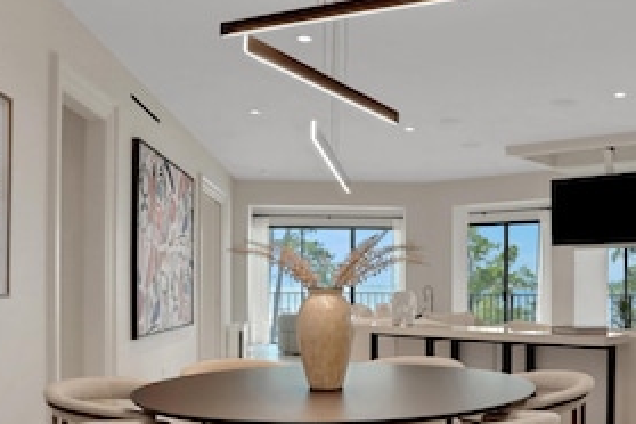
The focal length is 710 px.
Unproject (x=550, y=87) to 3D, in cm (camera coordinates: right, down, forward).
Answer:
(185, -98, 554)

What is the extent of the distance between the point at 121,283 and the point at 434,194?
6.33 metres

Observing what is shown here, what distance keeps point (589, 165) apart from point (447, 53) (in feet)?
10.7

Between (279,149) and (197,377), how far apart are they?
553 centimetres

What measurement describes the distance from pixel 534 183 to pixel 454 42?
5.47 m

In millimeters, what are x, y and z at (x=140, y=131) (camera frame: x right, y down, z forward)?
(-1273, -579, 5714)

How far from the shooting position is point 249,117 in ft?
22.6

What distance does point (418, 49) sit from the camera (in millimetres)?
4795

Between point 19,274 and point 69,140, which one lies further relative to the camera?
point 69,140

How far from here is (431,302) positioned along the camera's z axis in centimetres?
1026

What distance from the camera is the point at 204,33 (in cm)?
472

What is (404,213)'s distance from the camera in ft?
35.7

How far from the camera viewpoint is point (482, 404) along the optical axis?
2.20 meters

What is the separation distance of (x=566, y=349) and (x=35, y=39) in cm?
375

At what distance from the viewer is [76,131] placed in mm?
5061

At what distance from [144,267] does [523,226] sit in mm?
6788

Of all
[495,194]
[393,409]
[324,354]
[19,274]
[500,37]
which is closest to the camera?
[393,409]

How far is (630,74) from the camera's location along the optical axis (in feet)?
16.7

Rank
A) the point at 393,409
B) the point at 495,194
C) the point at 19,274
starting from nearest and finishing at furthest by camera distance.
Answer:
the point at 393,409 → the point at 19,274 → the point at 495,194

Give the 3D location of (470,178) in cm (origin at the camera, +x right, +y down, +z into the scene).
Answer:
(226, -48, 1029)

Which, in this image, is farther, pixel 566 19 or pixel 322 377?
pixel 566 19

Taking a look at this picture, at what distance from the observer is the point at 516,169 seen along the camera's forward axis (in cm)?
956

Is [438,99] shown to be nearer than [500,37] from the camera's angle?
No
